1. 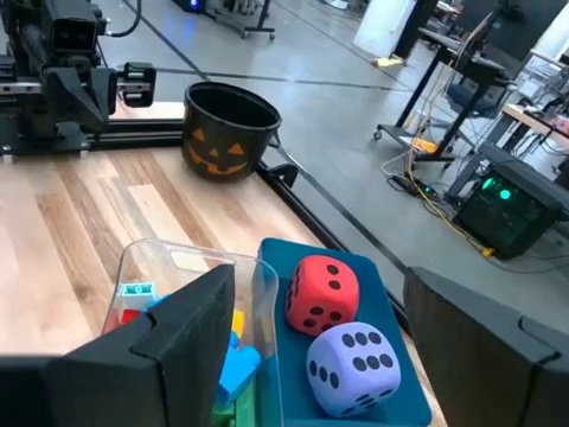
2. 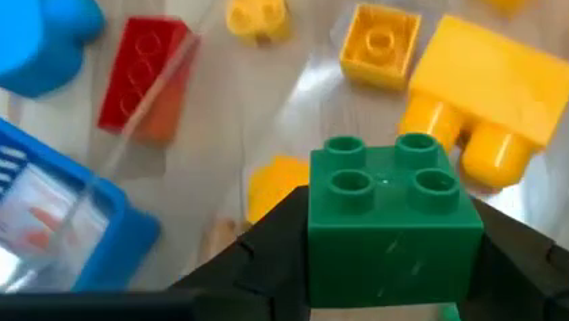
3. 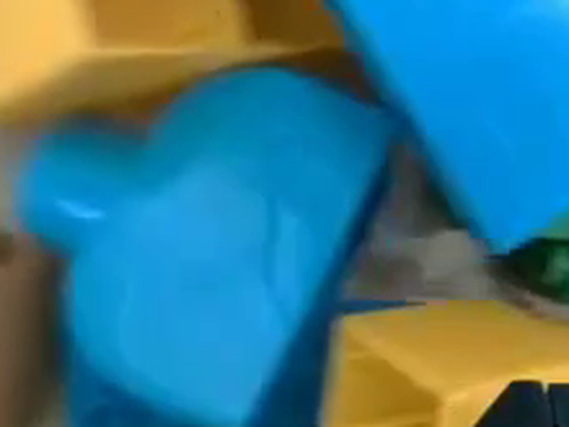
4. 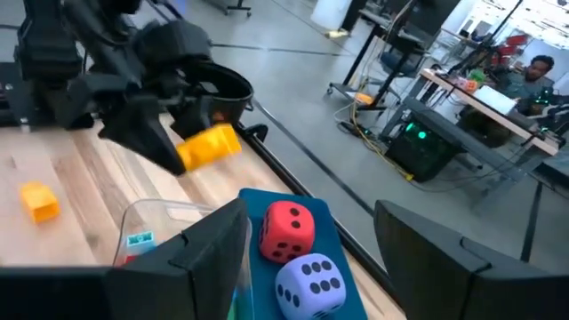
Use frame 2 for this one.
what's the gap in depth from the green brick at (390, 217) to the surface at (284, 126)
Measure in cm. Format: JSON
{"estimate_cm": 16}

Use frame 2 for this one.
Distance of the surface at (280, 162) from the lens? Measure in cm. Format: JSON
{"estimate_cm": 19}

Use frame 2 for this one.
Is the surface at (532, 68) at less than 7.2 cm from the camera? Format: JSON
{"estimate": false}

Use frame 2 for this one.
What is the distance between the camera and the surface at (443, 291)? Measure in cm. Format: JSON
{"estimate_cm": 8}

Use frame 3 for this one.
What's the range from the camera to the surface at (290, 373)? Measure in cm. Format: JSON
{"estimate_cm": 15}

